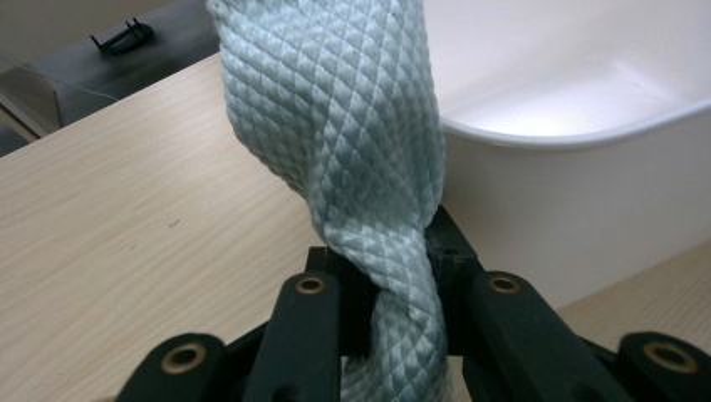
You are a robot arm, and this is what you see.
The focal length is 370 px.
Can you tell me whether the pale green quilted cloth at (336, 133) or the surface at (208, 51) is closer to the camera?
Answer:
The pale green quilted cloth at (336, 133)
Is it the surface at (354, 99) or the surface at (664, 327) that's closer to the camera?
Answer:
The surface at (354, 99)
Estimate, in the real 3D scene, the distance from the surface at (186, 171) to the surface at (664, 327).
Answer:
33.0 cm
depth from camera for the surface at (560, 290)
Answer:
18.8 cm
Relative to the camera, is the surface at (64, 153) farther off than the surface at (688, 305)?
Answer:
Yes
Give the depth of the surface at (186, 171) relative to the camera.
Answer:
30.0 cm
